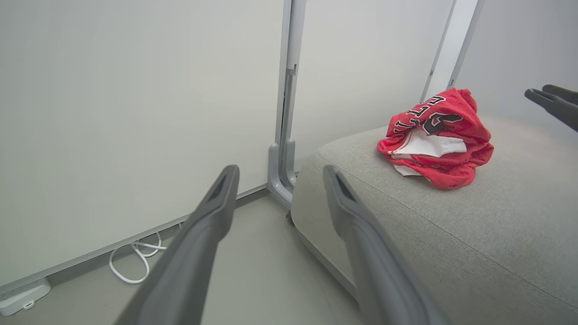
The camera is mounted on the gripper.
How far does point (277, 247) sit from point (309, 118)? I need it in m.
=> 0.474 m
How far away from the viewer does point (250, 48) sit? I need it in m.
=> 0.586 m
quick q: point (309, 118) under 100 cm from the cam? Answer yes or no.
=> yes
